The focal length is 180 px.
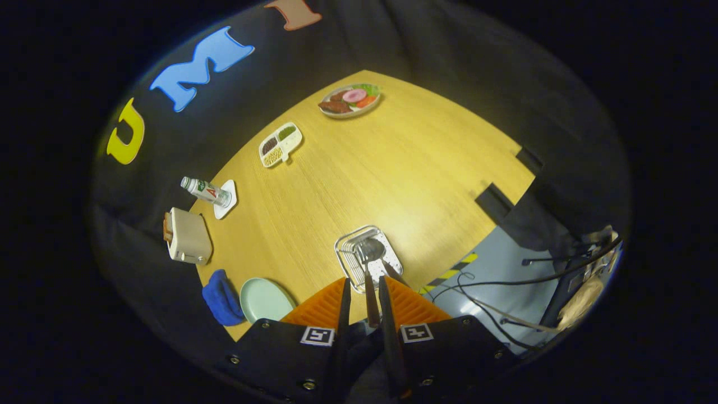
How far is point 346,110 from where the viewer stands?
0.51 meters

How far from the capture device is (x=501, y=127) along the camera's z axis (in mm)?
347

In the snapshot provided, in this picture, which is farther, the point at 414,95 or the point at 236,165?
the point at 236,165

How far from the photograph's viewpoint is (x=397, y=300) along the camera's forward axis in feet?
0.33

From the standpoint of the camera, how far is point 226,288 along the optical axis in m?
0.38

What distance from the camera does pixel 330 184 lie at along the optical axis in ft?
1.44

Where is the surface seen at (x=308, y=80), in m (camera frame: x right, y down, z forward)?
(-0.236, -0.629, 0.568)

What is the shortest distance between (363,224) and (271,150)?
44.2 centimetres

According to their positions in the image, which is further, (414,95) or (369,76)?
(369,76)

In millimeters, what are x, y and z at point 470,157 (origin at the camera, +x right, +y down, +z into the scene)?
(251, -141, 366)

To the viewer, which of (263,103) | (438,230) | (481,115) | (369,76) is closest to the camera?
(438,230)

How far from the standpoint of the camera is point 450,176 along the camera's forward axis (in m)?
0.37

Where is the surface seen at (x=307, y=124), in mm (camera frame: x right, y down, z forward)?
(-198, -346, 566)

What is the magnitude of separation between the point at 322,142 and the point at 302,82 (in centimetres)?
40.8

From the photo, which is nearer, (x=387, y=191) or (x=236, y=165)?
(x=387, y=191)

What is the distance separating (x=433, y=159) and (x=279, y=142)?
0.49 meters

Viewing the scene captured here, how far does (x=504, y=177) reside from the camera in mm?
325

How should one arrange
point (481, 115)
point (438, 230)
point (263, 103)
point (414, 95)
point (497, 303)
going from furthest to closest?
point (497, 303) → point (263, 103) → point (414, 95) → point (481, 115) → point (438, 230)

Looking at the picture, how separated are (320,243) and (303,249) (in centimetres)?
4.6

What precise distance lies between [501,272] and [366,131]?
1.25 metres

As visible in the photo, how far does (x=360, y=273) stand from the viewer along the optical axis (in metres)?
0.30

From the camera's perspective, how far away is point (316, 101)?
2.032 ft

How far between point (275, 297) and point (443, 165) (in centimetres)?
53.2
